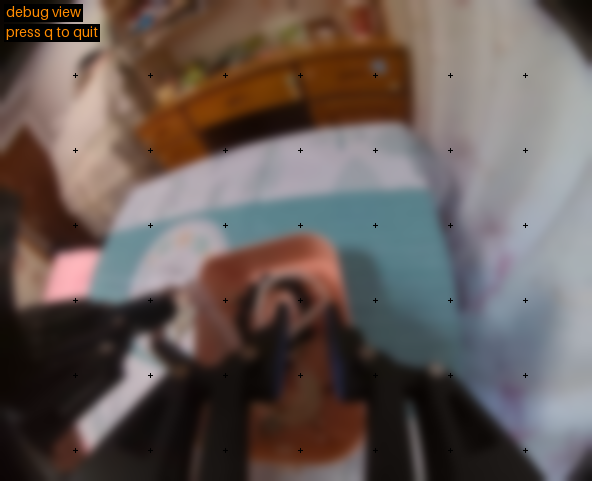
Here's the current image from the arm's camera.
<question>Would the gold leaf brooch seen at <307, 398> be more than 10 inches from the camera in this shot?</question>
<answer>no</answer>
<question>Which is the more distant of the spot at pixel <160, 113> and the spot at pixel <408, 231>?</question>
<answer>The more distant is the spot at pixel <160, 113>.</answer>
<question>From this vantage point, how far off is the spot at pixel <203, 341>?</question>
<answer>About 6.8 inches from the camera.</answer>
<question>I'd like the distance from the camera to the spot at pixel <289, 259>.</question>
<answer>8.5 inches, roughly.</answer>
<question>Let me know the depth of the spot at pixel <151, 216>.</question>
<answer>14.4 inches.</answer>
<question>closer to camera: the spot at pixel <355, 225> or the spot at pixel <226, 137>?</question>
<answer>That would be the spot at pixel <355, 225>.</answer>
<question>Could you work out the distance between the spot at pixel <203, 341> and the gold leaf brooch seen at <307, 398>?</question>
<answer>Roughly 3.9 inches.</answer>
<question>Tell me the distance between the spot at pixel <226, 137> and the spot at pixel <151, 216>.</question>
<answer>I get 24.5 inches.</answer>
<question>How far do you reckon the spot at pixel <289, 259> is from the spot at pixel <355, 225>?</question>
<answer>Best guess: 3.0 inches.</answer>
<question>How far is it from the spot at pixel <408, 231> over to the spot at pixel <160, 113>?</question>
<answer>41.3 inches or so.</answer>
